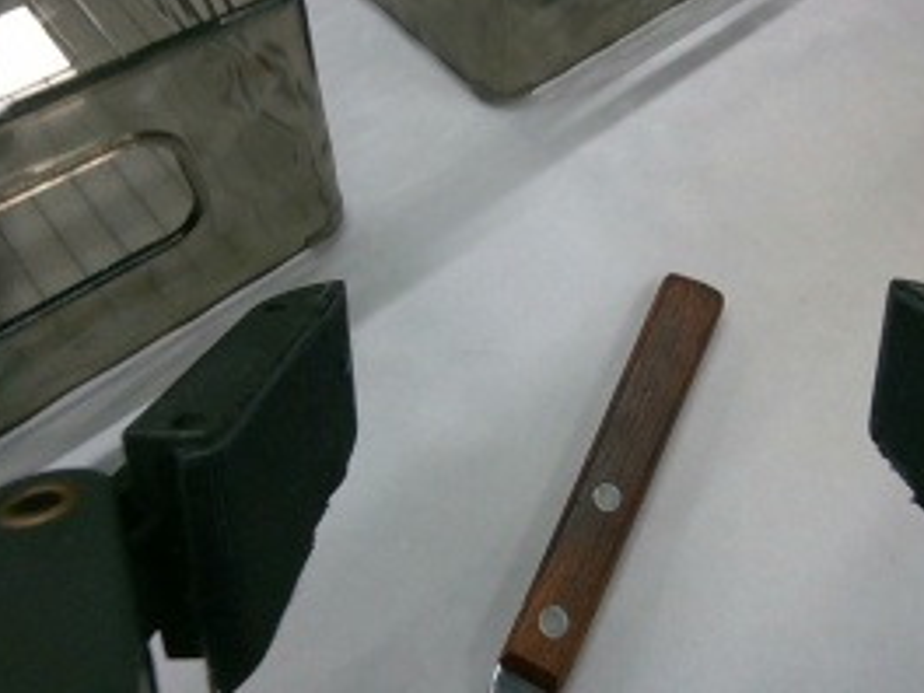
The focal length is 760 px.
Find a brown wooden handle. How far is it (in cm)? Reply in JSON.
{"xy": [565, 596], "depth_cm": 14.8}
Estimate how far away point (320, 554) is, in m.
0.16
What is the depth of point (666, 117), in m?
0.23
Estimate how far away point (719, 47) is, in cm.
25.2
